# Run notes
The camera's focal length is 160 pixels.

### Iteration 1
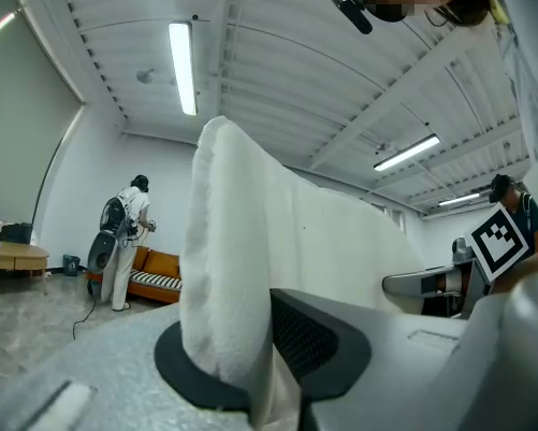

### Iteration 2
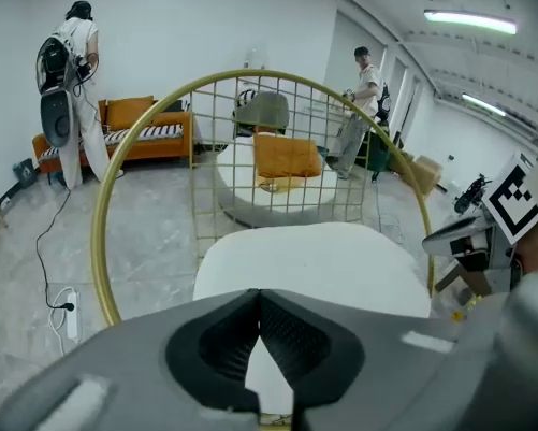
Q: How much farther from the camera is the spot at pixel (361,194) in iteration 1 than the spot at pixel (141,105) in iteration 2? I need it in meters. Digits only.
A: 2.67
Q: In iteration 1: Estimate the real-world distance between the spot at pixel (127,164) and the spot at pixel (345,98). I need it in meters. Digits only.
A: 3.67
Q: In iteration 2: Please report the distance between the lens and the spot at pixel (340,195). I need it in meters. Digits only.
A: 1.66
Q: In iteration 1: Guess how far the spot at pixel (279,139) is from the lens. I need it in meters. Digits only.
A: 2.66
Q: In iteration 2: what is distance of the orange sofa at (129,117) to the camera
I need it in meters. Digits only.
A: 1.17
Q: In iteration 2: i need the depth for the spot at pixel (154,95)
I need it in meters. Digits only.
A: 1.31
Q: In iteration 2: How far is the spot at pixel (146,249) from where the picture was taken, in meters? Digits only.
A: 0.68
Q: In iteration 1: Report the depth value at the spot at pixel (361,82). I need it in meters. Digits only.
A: 1.38
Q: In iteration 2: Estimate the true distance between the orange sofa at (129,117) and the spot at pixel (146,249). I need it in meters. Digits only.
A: 1.52
